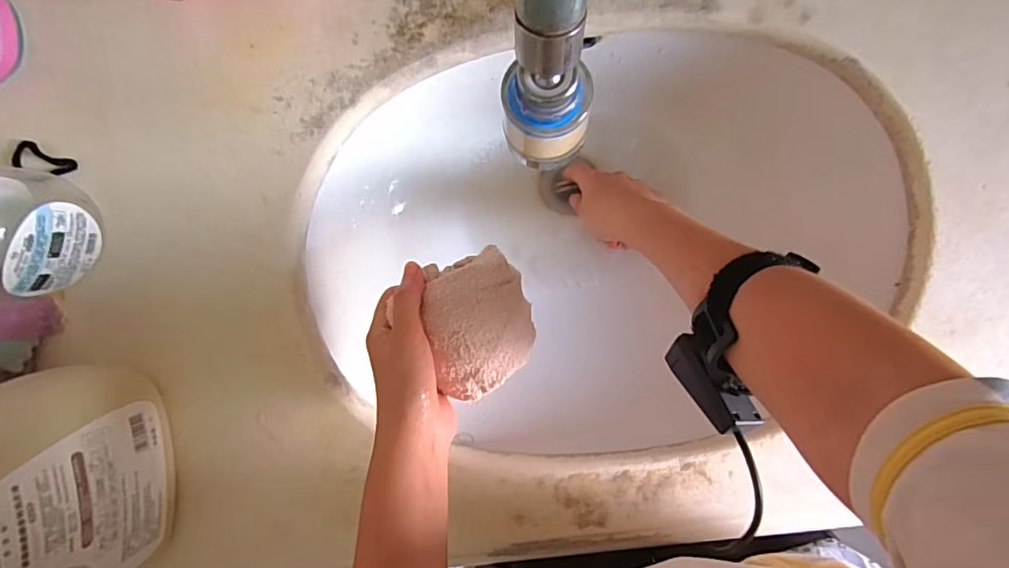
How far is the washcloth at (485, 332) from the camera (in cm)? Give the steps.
Opposite edges: (462, 259), (494, 391)
Real span ≈ 9.6 cm
Span in the image = √((494 - 462)² + (391 - 259)²) = 136 px
Focal length ≈ 520 px
Distance = focal length · real span / span in the image = 520 · 9.6 / 136 = 36.7 cm
